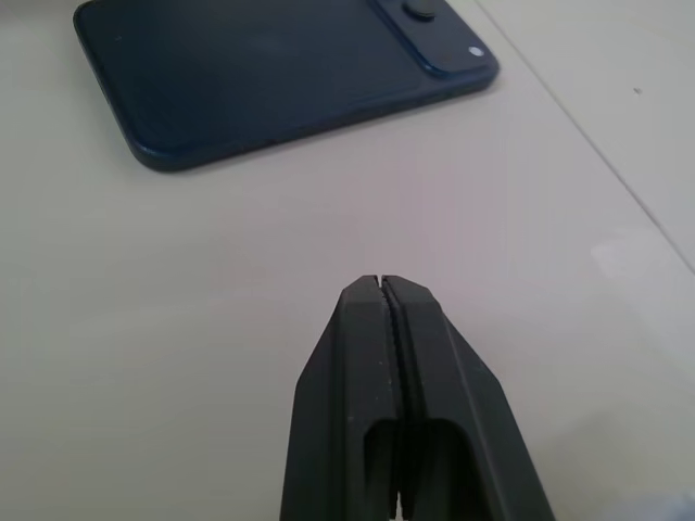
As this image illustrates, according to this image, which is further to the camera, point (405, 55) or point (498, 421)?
point (405, 55)

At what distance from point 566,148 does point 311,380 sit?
0.759 ft

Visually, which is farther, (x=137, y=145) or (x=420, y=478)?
(x=137, y=145)

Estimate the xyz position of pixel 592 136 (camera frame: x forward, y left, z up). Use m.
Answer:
(0.246, -0.146, 0.072)

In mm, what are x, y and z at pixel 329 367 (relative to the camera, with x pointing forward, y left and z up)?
(66, 2, -16)

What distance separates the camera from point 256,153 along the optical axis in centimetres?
19.1

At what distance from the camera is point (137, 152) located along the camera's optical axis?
0.17 meters

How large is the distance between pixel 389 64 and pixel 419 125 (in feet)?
0.12

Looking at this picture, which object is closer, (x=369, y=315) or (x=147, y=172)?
(x=369, y=315)

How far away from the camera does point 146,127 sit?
0.18m

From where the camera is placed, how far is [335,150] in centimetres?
20.2

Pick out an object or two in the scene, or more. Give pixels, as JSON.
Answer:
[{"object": "phone", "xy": [270, 77]}]

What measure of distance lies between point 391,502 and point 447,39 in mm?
244

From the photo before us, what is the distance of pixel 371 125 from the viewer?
0.21 meters

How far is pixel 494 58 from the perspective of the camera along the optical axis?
24.1cm

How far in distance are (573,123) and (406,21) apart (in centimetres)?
11.5

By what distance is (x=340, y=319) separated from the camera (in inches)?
2.89

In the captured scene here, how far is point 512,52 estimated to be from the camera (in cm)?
26.7
